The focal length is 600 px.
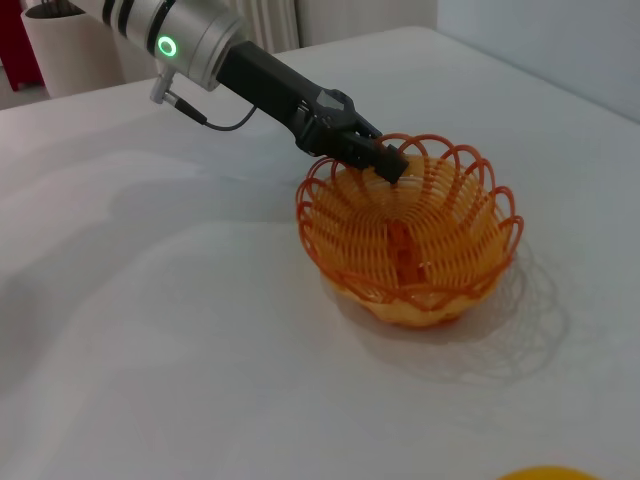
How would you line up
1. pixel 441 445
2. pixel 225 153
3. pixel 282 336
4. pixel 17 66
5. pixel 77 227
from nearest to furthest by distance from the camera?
pixel 441 445
pixel 282 336
pixel 77 227
pixel 225 153
pixel 17 66

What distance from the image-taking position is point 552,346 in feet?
1.03

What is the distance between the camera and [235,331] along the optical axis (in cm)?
34.4

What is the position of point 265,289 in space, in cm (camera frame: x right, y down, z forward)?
(-3.8, 3.0, 37.4)

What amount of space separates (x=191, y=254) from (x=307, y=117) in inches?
4.78

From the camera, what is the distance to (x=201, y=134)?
57.4 cm

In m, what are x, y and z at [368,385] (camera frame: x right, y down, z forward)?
(0.021, 0.072, 0.304)

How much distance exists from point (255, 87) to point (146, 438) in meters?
0.22

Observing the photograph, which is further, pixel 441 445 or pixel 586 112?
pixel 586 112

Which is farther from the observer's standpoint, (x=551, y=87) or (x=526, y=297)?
(x=551, y=87)

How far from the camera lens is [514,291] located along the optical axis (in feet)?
1.16

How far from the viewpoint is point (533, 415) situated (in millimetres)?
281

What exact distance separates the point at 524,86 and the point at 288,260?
1.136ft

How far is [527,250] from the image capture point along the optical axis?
0.38m

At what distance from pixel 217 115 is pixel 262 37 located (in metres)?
1.40

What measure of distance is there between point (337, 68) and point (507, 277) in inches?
16.03

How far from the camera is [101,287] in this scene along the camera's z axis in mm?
390

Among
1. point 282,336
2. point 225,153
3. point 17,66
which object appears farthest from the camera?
point 17,66

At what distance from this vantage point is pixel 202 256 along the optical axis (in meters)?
0.41

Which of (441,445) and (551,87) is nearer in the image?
(441,445)

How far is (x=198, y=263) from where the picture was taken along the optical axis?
0.40 metres

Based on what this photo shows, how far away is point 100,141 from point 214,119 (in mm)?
109

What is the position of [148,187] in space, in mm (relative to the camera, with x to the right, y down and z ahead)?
(-145, -44, 495)
